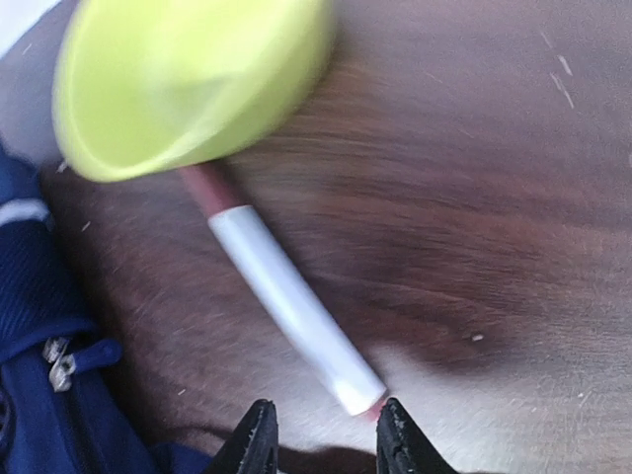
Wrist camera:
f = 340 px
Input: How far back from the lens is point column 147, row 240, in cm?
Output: 14.9 cm
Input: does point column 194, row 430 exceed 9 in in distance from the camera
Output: no
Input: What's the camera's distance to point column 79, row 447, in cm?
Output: 10.5 cm
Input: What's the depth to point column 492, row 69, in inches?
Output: 3.8 in
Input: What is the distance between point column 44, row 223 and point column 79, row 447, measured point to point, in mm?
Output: 124 mm
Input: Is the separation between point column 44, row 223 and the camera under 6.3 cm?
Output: no
